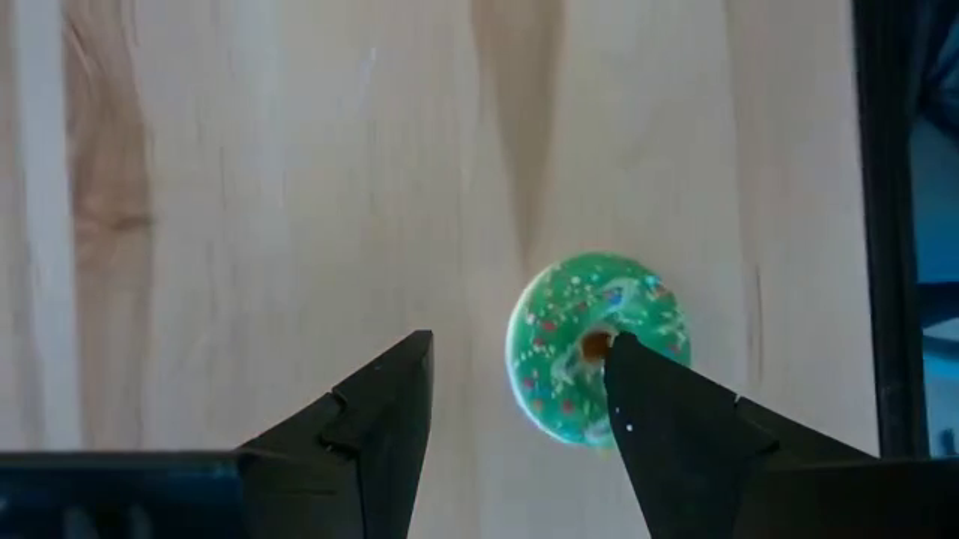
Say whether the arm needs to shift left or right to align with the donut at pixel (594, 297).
Right.
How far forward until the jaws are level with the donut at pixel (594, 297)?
About 1 inch.
